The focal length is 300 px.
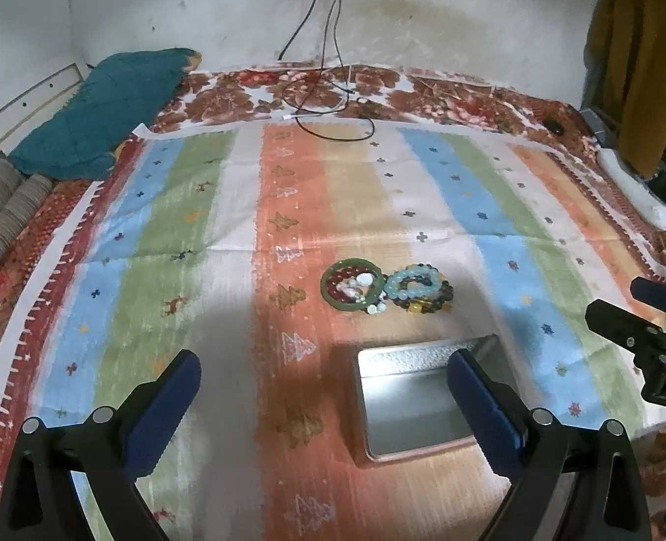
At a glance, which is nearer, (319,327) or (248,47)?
(319,327)

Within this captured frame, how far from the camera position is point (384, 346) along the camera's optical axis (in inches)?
12.30

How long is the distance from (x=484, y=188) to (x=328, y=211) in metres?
0.327

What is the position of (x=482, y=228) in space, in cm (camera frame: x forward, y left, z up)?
(45.0, -24.5, 6.8)

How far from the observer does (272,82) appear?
2.539 feet

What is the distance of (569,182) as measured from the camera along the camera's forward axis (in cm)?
63.4

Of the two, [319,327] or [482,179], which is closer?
[319,327]

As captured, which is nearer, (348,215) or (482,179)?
(348,215)

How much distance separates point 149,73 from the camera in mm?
622

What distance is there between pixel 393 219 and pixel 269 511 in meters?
0.401

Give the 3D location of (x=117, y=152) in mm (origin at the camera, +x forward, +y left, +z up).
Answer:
(517, 483, 266)

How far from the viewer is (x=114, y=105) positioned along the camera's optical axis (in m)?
0.530

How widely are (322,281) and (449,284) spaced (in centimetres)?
16.3

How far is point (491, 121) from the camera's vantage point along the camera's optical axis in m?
0.785

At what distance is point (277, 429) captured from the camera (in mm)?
238

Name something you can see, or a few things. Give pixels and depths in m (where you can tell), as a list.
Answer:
- striped cloth (200,220): 0.415 m
- light-blue bead bracelet (414,284)
- green bangle (352,284)
- open empty metal tin (418,403): 0.266 m
- teal cushion (106,112): 0.514 m

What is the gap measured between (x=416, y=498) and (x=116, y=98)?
0.962 metres

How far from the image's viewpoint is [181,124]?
0.638 m
